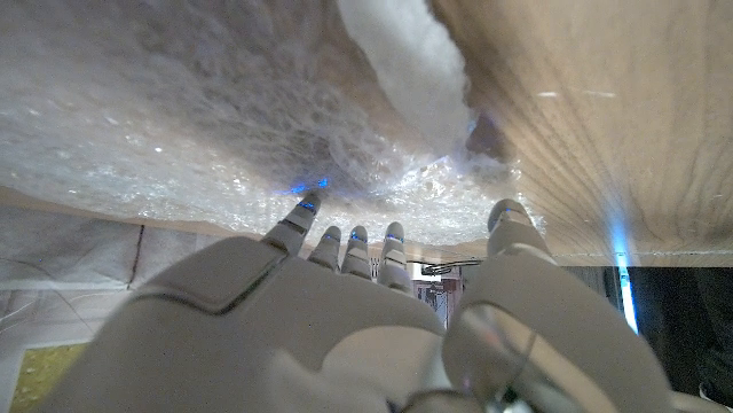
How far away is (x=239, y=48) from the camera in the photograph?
6.5 cm

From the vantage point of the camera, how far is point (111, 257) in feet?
1.210

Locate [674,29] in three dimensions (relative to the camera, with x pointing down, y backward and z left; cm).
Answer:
(-3.7, -5.5, -6.5)

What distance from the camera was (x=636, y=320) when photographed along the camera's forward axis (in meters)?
1.235

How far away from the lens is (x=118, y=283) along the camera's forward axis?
1.208 ft

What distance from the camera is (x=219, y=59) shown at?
6.7 cm

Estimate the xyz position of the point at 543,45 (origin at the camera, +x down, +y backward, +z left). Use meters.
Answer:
(-0.037, -0.060, -0.041)

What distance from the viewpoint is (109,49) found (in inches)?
2.72

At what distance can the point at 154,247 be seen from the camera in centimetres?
40.1

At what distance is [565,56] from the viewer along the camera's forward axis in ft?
0.205

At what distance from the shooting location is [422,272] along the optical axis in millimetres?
740

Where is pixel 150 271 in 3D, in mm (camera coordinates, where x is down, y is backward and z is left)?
(80, -393, 341)
